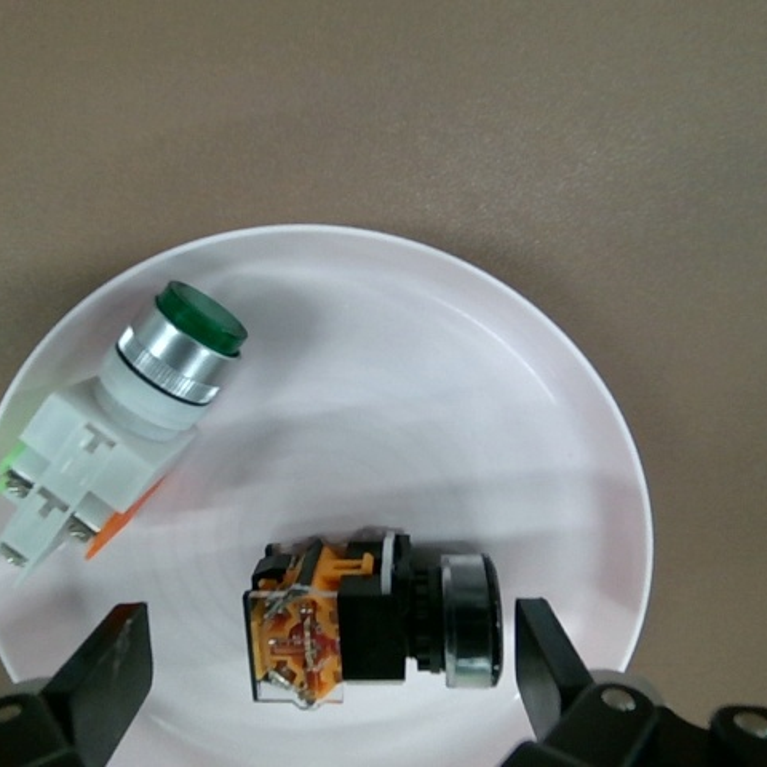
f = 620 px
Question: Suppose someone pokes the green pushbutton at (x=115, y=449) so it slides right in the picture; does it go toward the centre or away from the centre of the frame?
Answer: toward the centre

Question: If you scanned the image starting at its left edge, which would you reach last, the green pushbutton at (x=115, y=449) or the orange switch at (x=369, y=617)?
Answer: the orange switch

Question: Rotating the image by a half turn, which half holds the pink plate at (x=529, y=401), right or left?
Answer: left

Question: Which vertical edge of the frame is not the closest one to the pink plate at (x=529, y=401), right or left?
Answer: left

